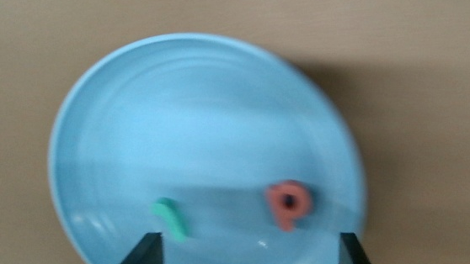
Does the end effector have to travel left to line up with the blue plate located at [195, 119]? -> yes
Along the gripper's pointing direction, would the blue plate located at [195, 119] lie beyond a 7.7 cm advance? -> no
